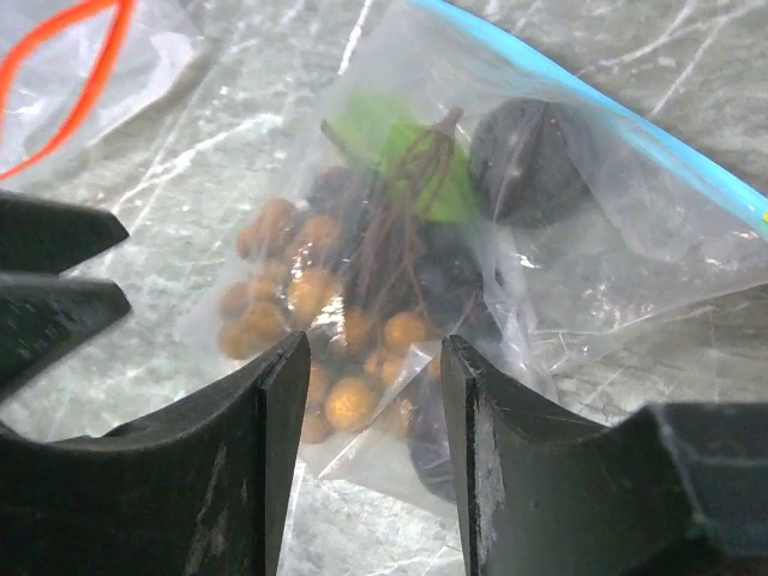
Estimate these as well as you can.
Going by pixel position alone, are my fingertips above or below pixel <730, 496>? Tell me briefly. The fingertips appear above pixel <730, 496> in the picture.
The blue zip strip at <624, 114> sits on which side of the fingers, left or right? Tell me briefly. Right, judging by the image.
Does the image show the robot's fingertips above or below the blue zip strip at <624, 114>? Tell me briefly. The robot's fingertips appear below the blue zip strip at <624, 114> in the image.
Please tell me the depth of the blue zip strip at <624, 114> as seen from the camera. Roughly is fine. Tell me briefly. Looks like 25 cm.
